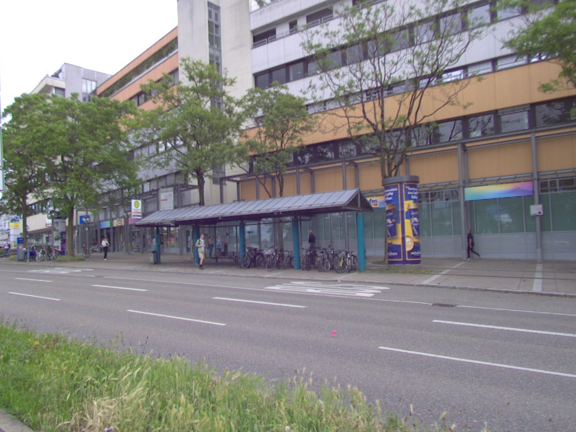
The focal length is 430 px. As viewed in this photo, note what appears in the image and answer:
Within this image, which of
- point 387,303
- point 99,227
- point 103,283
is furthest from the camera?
point 99,227

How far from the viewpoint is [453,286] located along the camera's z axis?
1510 cm

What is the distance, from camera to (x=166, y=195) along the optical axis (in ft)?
115

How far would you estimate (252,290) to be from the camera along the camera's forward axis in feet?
50.4

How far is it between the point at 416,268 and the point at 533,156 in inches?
360

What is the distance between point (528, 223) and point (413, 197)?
9.65 meters

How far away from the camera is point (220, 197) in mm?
32698

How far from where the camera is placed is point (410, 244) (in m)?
19.4

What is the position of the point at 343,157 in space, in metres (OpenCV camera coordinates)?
(4.22, -4.37, 33.78)

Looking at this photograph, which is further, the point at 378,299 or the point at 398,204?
the point at 398,204

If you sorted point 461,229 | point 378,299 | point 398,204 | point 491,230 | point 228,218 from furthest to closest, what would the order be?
point 491,230 → point 461,229 → point 228,218 → point 398,204 → point 378,299

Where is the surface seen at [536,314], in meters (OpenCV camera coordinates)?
(5.66, 2.22, 10.49)

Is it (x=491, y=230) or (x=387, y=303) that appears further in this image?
(x=491, y=230)

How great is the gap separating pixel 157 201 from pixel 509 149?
2657 cm

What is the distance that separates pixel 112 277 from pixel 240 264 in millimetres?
6749

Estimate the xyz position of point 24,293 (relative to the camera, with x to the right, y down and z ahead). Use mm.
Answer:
(-8879, 2538, 13419)

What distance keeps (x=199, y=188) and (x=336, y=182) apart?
12.3m

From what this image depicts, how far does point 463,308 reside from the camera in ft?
37.2

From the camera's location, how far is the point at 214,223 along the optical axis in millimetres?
26218

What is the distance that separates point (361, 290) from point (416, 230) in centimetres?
570

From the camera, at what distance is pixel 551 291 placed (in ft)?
44.7

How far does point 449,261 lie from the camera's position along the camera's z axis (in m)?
25.5
